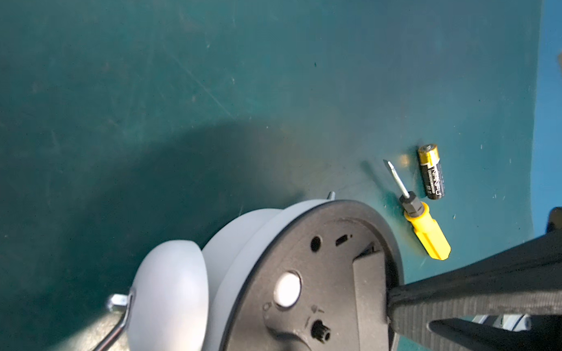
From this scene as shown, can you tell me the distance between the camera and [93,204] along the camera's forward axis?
9.7cm

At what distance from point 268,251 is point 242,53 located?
0.095m

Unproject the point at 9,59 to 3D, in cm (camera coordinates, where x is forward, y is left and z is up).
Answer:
(8.2, 8.9, 3.6)

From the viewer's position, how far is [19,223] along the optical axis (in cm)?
8.1

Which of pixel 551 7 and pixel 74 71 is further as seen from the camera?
pixel 551 7

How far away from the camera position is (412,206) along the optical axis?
0.240 m

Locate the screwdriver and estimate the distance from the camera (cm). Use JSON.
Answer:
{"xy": [426, 237], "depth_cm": 26.5}

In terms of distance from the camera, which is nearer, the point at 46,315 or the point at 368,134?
the point at 46,315

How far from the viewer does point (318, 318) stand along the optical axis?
0.370 ft

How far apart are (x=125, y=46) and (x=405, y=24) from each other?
0.210 m

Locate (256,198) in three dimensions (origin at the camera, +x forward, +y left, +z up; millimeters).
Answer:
(150, 14, -13)

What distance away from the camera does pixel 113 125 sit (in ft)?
0.335

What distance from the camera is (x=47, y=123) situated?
88 mm

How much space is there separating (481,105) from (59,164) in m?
0.404

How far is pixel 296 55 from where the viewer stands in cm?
16.6

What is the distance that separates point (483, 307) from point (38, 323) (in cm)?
17.4

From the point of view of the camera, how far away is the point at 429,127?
10.91 inches

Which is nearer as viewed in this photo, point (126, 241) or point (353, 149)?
point (126, 241)
